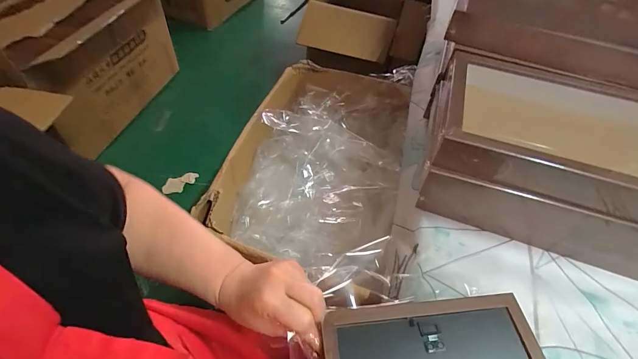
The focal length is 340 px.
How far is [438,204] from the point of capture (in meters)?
0.45

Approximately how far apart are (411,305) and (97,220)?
0.28 metres

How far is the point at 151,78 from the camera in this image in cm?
160.0

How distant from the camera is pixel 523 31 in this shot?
467 millimetres

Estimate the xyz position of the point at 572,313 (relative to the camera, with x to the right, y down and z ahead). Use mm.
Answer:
(288, 152, 383)

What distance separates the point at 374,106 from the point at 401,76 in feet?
0.40

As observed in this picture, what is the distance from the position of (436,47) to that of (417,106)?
192 millimetres

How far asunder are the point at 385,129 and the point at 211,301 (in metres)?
0.56

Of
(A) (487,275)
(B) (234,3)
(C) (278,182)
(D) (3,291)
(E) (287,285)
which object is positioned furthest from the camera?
(B) (234,3)

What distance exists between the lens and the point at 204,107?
157.1 cm

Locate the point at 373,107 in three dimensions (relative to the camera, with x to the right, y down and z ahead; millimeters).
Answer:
(125, -165, 772)

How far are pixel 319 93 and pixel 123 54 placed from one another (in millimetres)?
1001

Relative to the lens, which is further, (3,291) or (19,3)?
(19,3)

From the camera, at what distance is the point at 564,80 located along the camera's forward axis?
18.63 inches

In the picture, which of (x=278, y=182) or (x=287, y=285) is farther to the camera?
(x=278, y=182)

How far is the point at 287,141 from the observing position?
2.381 feet

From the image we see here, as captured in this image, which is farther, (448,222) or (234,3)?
(234,3)

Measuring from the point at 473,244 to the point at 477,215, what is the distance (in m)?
0.04

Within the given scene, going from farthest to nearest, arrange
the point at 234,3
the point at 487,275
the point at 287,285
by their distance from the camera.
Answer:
the point at 234,3 → the point at 487,275 → the point at 287,285

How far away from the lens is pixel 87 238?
0.754 feet

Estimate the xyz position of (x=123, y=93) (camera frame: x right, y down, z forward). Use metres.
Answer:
(-0.836, -0.369, 1.447)

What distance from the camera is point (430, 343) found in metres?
0.32

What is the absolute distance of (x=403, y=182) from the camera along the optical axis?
1.786 ft
